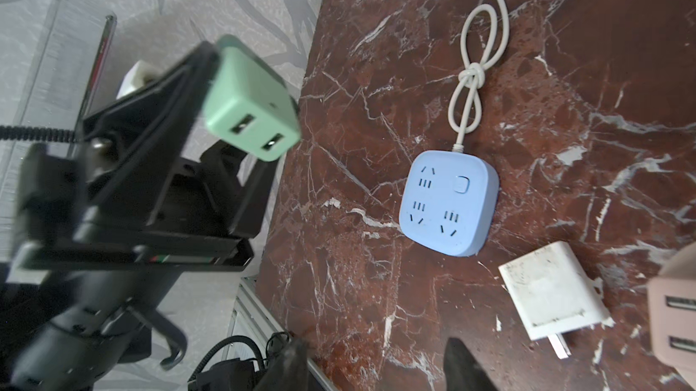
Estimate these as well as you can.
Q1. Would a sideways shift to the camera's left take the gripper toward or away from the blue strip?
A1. away from

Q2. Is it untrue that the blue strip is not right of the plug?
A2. yes

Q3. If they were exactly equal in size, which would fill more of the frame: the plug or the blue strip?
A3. the plug

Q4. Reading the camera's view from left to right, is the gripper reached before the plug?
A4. no

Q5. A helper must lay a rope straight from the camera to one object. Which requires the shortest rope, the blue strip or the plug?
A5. the plug

